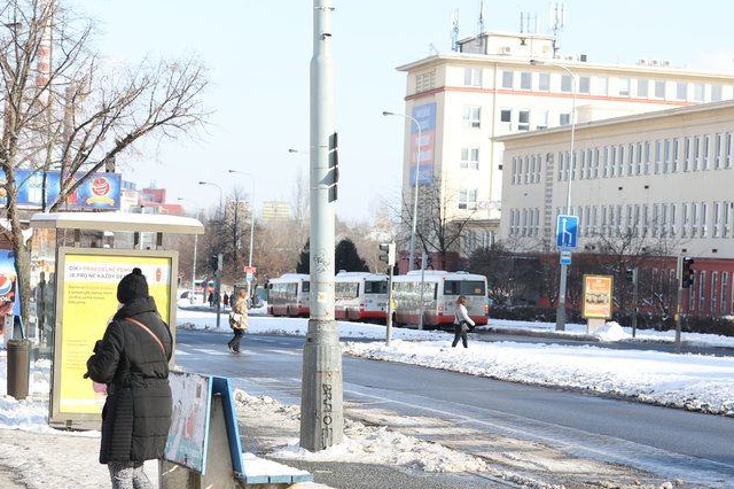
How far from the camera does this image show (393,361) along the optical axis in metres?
37.9

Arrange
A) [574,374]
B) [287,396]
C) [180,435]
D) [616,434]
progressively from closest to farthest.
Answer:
[180,435], [616,434], [287,396], [574,374]

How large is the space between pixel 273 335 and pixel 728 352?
16.2 metres

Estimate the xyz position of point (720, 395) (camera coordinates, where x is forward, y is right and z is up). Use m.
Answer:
(25.42, 6.05, -2.58)

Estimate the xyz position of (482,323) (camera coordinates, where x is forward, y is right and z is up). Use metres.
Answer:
(67.01, 5.20, -3.54)

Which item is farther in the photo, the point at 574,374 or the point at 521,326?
the point at 521,326

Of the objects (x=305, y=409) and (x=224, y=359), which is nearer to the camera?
(x=305, y=409)

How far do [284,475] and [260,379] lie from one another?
18.7m

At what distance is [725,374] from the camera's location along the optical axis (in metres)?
30.8

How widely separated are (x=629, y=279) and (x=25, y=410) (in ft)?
197

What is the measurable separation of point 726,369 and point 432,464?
20.1 meters

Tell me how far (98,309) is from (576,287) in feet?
214

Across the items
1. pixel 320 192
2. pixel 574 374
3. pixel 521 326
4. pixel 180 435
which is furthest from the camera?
pixel 521 326

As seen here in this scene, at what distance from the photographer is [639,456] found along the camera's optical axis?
16.7 metres

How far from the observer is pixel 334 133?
14.4 m

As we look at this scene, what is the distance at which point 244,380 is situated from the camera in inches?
1090

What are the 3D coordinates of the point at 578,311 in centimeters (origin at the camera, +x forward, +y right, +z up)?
(7586, 1078, -342)

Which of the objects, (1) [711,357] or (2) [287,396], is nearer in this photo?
(2) [287,396]

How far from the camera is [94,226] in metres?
15.6

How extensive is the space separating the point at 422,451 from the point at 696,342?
4119 centimetres

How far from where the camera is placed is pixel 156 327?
9.19m

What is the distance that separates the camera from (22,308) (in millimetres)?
24467

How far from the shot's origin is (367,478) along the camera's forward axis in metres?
13.0
